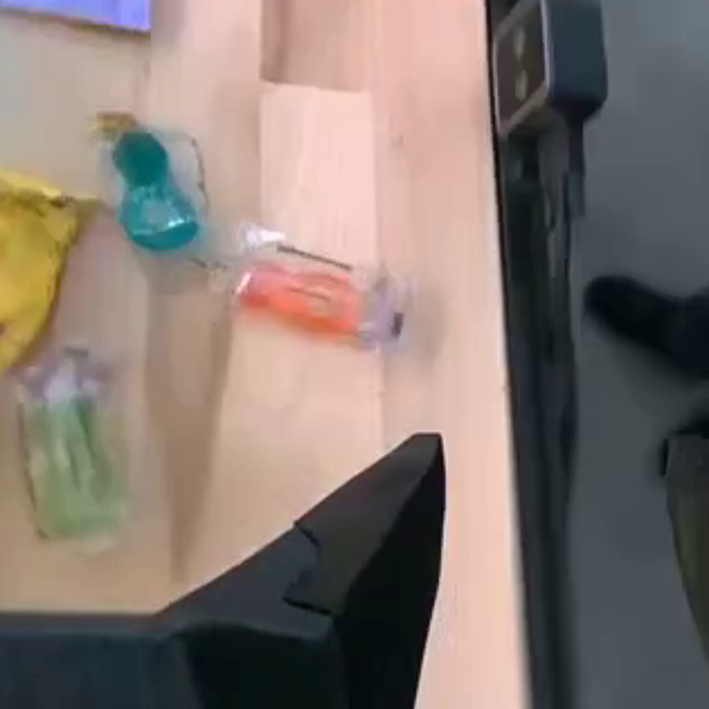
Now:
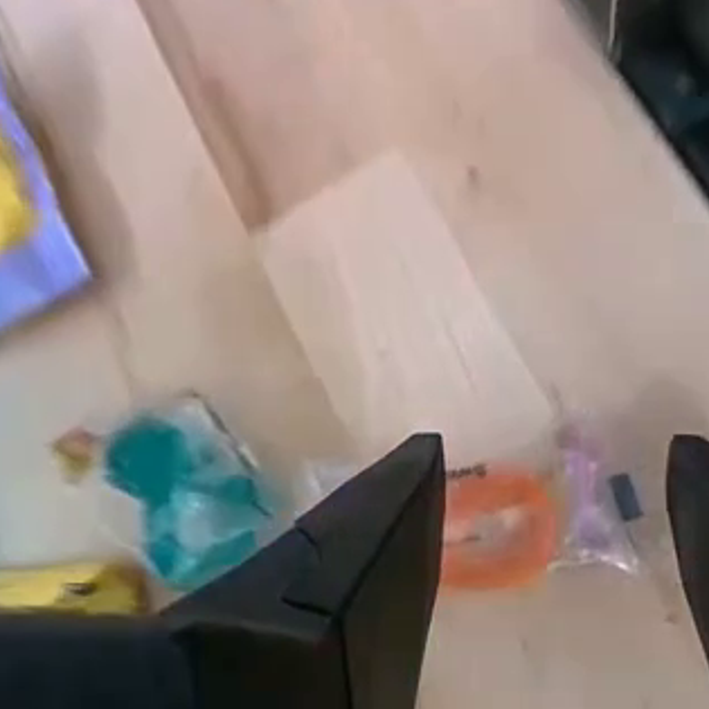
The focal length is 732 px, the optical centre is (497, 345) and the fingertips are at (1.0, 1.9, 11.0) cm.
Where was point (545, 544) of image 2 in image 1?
[348, 322]
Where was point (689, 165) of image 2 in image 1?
[500, 215]
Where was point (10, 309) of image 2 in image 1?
[76, 10]
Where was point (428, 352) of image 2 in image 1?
[332, 204]
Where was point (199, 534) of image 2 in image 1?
[157, 216]
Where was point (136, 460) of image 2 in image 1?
[131, 154]
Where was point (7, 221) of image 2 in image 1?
out of view
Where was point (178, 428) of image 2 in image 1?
[168, 153]
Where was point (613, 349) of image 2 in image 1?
[421, 261]
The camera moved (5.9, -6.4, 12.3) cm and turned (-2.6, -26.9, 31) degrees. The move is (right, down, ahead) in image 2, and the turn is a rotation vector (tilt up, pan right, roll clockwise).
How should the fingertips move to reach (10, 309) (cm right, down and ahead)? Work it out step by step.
Same point in image 1: (76, 10)
Lens distortion: small
Without the rotation = (76, 10) rotated by (2.6, 26.9, -31) degrees = (344, 174)
Parallax in x = 344 − 10 = 334 px
Pixels from centre = 344 − 497 = -153 px
Depth = (focal length × move right − pixels from centre × move ahead) / parallax = (732 × 5.9 − (-153) × 12.3) / 334 = (4318.8 − (-1881.9)) / 334 = 6200.7 / 334 = 18.6 cm
Right of the camera = (x − centre x) × depth / focal length = (10 − 497) × 18.6 / 732 = -12.4 cm
Down from the camera = (y − centre y) × depth / focal length = (309 − 345) × 18.6 / 732 = -0.9 cm
Offset = (right, down, depth) − fingertips = (-12.4, -0.9, 18.6) − (1.0, 1.9, 11.0) = (-13.4, -2.8, 7.6) cm
Is that point where the fingertips would close? no
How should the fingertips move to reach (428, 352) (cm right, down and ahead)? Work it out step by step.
Same point in image 1: (332, 204)
Lens distortion: small
Without the rotation = (332, 204) rotated by (2.6, 26.9, -31) degrees = (607, 186)
Parallax in x = 607 − 428 = 179 px
Pixels from centre = 607 − 497 = 110 px
Depth = (focal length × move right − pixels from centre × move ahead) / parallax = (732 × 5.9 − 110 × 12.3) / 179 = (4318.8 − 1353) / 179 = 2965.8 / 179 = 16.6 cm
Right of the camera = (x − centre x) × depth / focal length = (428 − 497) × 16.6 / 732 = -1.6 cm
Down from the camera = (y − centre y) × depth / focal length = (352 − 345) × 16.6 / 732 = 0.2 cm
Offset = (right, down, depth) − fingertips = (-1.6, 0.2, 16.6) − (1.0, 1.9, 11.0) = (-2.6, -1.7, 5.6) cm
Is that point where the fingertips would close? no
